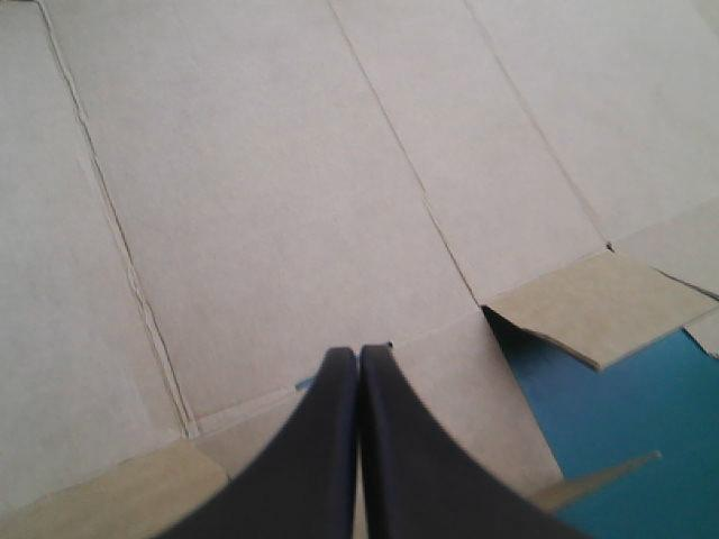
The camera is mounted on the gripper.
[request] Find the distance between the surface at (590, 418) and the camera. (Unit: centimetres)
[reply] 33.1 centimeters
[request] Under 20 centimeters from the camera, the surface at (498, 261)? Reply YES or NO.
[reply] NO
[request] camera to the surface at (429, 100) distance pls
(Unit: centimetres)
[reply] 37.8 centimeters
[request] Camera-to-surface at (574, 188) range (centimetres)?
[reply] 38.1 centimeters
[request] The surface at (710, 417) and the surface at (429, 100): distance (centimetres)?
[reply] 26.9 centimeters
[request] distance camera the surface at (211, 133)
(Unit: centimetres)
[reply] 33.7 centimeters
